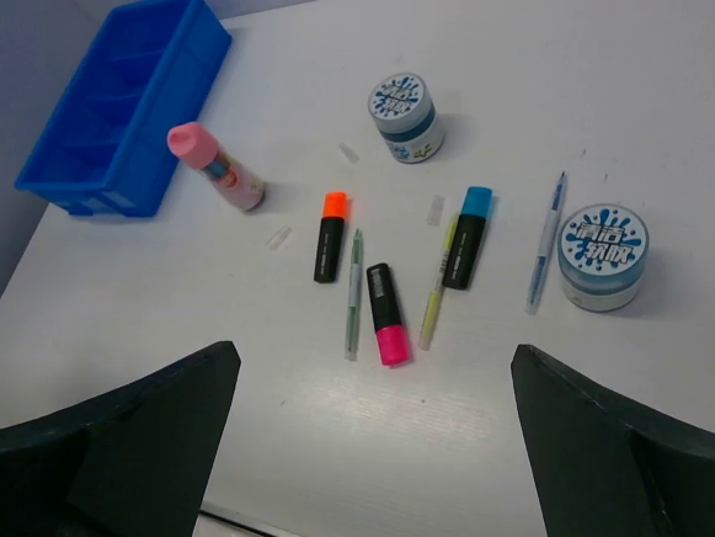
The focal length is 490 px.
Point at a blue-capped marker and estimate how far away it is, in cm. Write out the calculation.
Pixel: (471, 222)
Edge pixels: (454, 289), (480, 187)
Apparent span = √((480 − 454)² + (289 − 187)²) = 105 px
Real span ≈ 10.6 cm
Distance = focal length × real span ÷ apparent span = 490 × 10.6 ÷ 105 = 49.5 cm
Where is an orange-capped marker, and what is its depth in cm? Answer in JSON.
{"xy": [335, 208], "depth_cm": 53.4}
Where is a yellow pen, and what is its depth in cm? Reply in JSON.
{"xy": [433, 304], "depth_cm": 45.9}
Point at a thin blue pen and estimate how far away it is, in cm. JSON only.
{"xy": [548, 237], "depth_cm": 44.0}
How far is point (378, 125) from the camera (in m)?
0.495
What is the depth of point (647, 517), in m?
0.071
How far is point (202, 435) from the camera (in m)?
0.125
